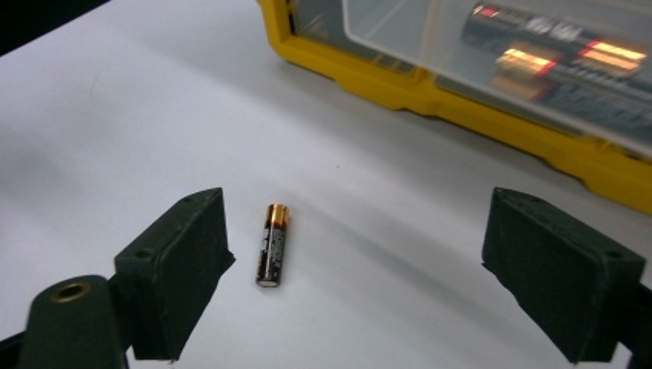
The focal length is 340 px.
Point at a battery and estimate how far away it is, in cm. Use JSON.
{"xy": [269, 262], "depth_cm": 18.9}
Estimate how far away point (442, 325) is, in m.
0.173
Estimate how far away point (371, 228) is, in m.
0.207
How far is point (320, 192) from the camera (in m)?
0.224
